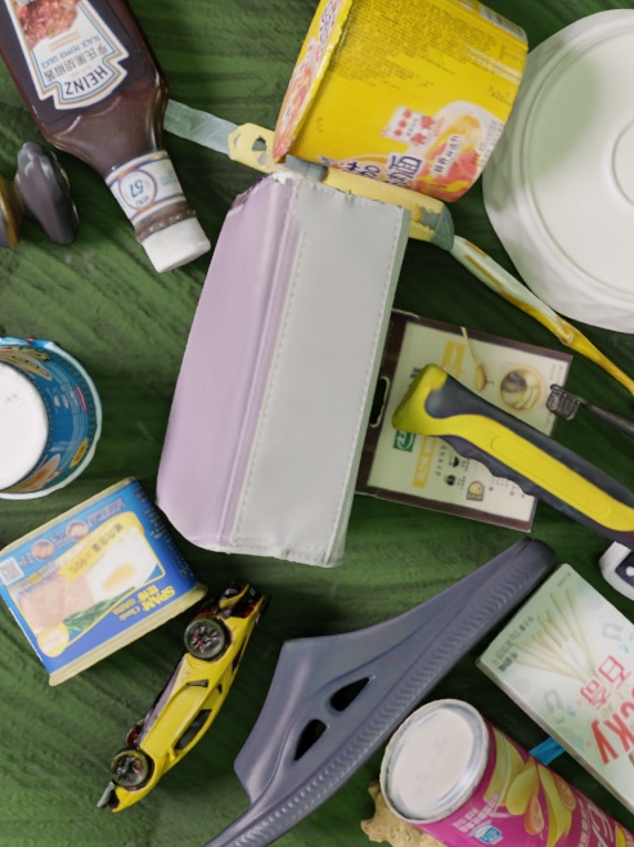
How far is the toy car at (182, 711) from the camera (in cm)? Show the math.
Edges: (247, 583), (120, 810)
Physical size across the view ≈ 15.4 cm
Apparent size = √((247 - 120)² + (810 - 583)²) = 260 px
Focal length ≈ 1180 px
Distance from the camera = focal length · physical size / apparent size = 1180 · 15.4 / 260 = 69.9 cm
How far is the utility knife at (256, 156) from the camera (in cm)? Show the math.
Edges: (164, 110), (455, 232)
Physical size across the view ≈ 19.3 cm
Apparent size = √((455 - 164)² + (232 - 110)²) = 316 px
Distance from the camera = focal length · physical size / apparent size = 1180 · 19.3 / 316 = 72.1 cm
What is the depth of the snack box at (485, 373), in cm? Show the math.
Edges: (482, 332), (440, 511)
Physical size across the view ≈ 11.3 cm
Apparent size = √((482 - 440)² + (511 - 332)²) = 184 px
Distance from the camera = focal length · physical size / apparent size = 1180 · 11.3 / 184 = 72.5 cm
